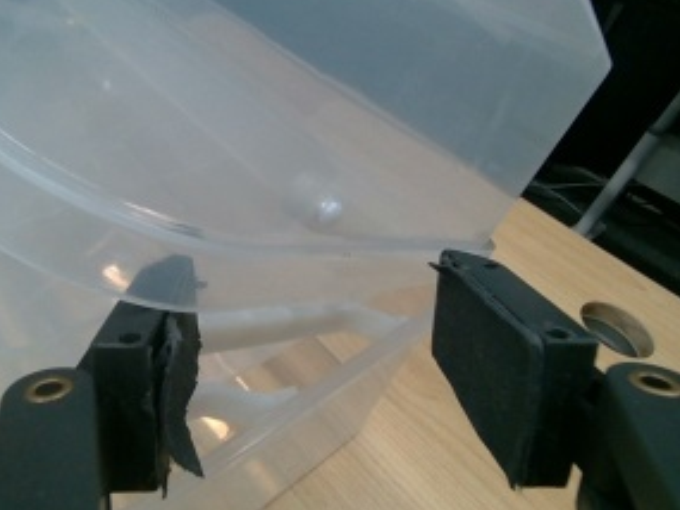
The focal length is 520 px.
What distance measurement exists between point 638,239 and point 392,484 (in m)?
1.830

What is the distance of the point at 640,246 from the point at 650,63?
57.0cm

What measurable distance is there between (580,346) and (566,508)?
9.24 inches

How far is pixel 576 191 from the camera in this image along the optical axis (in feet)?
6.325

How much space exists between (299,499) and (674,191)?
161.9cm

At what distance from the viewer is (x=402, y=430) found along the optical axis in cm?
27.0

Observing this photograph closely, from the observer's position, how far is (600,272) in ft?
1.398

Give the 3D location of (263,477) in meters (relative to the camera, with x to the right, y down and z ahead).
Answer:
(-0.029, 0.085, 0.196)

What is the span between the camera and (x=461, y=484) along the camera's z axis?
0.258 m

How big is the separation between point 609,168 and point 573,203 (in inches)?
9.32

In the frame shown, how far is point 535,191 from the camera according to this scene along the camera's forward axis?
1.889 meters

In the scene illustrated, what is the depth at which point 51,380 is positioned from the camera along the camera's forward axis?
63 mm

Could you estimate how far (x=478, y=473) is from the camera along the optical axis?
265 millimetres

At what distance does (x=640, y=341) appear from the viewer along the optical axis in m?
0.384

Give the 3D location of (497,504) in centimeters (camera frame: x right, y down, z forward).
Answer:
(7.3, 11.8, 25.6)

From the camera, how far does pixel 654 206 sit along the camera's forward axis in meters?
1.939

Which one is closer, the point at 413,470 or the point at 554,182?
the point at 413,470

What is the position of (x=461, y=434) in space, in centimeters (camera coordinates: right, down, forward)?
(6.2, 9.3, 27.9)

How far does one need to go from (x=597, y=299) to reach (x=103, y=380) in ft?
1.302
